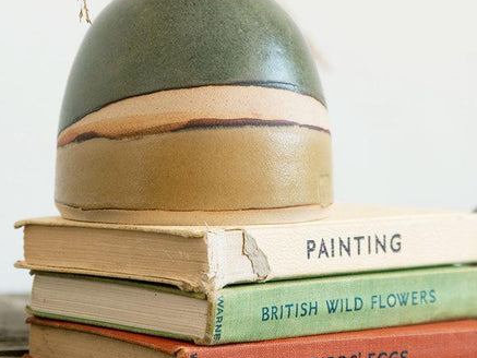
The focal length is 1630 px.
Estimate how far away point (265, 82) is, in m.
0.48
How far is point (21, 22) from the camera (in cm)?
68.2
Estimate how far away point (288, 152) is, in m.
0.48
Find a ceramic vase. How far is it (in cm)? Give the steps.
Location: (192, 107)
Opposite edges: (61, 118), (323, 98)
Apparent size = √((323 − 61)² + (118 − 98)²) = 263 px
Actual size ≈ 7.7 cm
Distance from the camera = focal length × actual size ÷ apparent size = 1630 × 7.7 ÷ 263 = 47.7 cm
